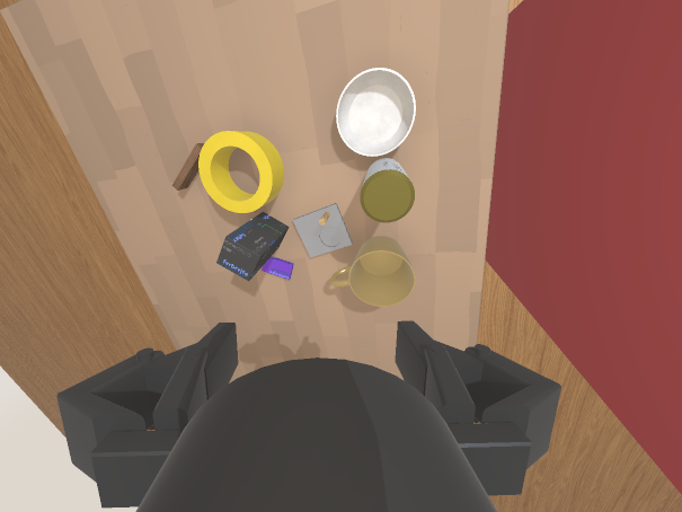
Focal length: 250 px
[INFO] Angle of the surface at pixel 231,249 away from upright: 90 degrees
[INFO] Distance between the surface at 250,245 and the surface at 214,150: 144 mm
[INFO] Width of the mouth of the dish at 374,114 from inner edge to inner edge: 92 mm
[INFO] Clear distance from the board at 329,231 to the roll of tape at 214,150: 46 mm
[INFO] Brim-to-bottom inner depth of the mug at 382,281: 72 mm
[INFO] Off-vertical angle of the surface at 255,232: 0 degrees
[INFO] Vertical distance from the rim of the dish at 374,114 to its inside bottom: 25 mm
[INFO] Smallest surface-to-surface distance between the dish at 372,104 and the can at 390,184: 6 mm
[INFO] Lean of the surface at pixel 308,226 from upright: 90 degrees
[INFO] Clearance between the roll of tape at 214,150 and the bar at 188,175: 12 mm
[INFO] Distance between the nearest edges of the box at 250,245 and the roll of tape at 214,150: 12 mm
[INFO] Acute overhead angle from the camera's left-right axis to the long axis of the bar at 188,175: 45 degrees
